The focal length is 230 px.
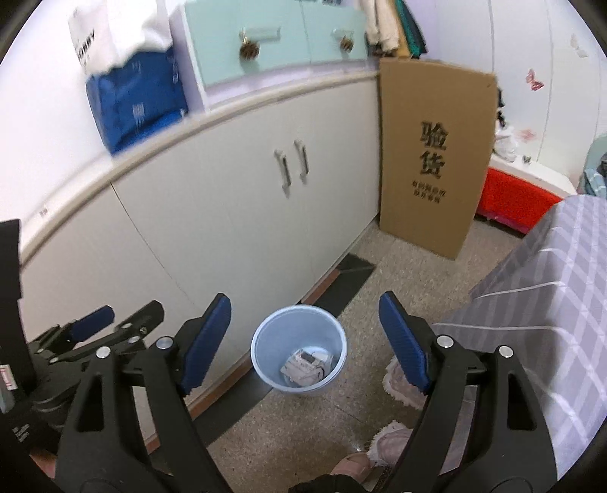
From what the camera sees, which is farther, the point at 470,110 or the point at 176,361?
the point at 470,110

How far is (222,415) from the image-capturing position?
23.77 inches

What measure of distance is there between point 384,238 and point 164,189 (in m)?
1.021

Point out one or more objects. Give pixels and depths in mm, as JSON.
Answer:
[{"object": "light blue waste bin", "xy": [262, 355], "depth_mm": 587}]

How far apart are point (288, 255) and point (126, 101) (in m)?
0.611

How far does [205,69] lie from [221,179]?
0.887 ft

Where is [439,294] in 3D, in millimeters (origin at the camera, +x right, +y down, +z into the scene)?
(559, 248, 841)

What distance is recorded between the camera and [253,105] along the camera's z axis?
42.5 cm

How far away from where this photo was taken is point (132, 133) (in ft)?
1.244

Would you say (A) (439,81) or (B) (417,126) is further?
(B) (417,126)

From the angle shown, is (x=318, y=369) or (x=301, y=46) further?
(x=318, y=369)

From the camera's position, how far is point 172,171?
35.5 cm

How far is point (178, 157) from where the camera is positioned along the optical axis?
1.166 feet

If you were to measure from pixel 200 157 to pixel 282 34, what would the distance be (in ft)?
1.451

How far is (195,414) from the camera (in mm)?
591

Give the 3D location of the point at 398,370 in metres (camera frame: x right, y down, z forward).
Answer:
(0.213, 0.307, 0.436)

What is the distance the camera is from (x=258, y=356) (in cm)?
55.3

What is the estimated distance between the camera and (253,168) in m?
0.496
